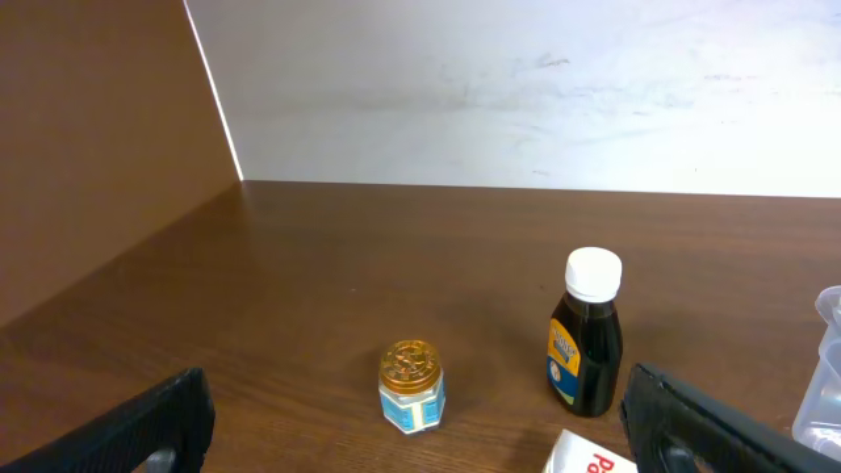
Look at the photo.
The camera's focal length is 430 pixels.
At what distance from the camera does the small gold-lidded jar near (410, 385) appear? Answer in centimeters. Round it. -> Roughly 26 cm.
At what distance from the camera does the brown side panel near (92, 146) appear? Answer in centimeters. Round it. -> Roughly 52 cm.
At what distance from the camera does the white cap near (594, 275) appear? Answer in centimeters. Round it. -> Roughly 24 cm.
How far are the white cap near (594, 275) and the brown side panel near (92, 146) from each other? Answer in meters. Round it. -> ~0.60 m
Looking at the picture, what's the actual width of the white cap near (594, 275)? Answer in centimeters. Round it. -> Just about 3 cm.
